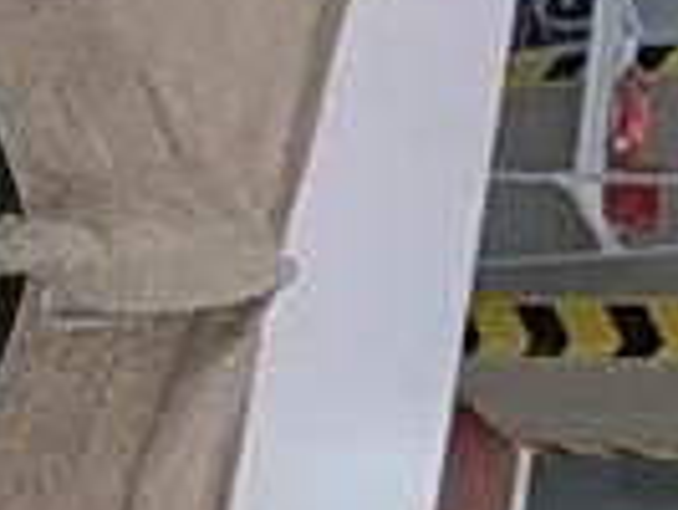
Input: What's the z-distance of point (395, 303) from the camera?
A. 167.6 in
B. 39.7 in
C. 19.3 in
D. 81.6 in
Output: C
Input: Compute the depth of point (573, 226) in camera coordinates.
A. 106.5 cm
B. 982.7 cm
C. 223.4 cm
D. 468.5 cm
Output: C
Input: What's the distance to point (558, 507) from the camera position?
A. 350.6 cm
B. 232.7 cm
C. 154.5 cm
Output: A
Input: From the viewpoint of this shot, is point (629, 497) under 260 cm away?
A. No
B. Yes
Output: A
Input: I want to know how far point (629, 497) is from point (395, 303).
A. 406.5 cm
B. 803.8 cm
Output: A
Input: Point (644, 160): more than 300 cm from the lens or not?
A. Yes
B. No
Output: B
